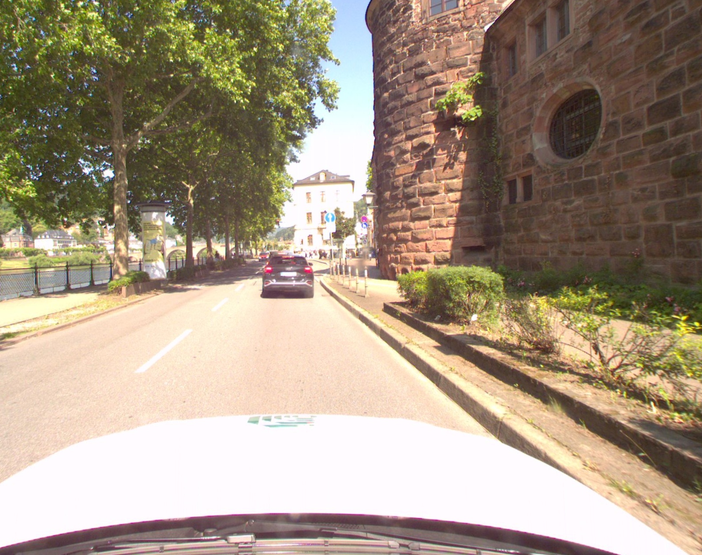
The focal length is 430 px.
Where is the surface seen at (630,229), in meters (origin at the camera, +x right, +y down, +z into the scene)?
(5.99, -1.09, 10.61)

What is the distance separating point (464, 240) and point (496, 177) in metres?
2.38

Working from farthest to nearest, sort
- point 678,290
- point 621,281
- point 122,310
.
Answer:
point 122,310, point 621,281, point 678,290

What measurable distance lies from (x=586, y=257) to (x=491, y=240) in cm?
407

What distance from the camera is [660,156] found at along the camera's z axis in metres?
9.75

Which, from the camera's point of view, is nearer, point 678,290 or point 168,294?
point 678,290

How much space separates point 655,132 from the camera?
9.70 m

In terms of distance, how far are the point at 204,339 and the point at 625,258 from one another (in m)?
9.51

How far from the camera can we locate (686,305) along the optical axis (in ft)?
25.7

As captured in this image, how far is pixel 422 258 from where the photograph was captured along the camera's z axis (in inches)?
658

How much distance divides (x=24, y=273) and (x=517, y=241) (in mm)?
17826

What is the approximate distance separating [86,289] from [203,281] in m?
6.99

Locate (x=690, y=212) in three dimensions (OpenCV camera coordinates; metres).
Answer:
(6.25, -1.25, 9.27)

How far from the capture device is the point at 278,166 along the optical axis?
36936 millimetres

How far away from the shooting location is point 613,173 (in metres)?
11.0

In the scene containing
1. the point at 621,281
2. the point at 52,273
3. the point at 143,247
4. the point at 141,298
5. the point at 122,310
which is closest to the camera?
the point at 621,281

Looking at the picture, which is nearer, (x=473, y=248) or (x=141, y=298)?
(x=141, y=298)

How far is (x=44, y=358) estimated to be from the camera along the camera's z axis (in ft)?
20.6

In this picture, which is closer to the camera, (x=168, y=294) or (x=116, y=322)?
(x=116, y=322)

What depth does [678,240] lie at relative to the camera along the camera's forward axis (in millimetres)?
9603

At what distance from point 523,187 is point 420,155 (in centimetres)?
374

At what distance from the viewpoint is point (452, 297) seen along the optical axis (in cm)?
684

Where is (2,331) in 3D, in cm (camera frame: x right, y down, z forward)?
(-791, 126, 859)
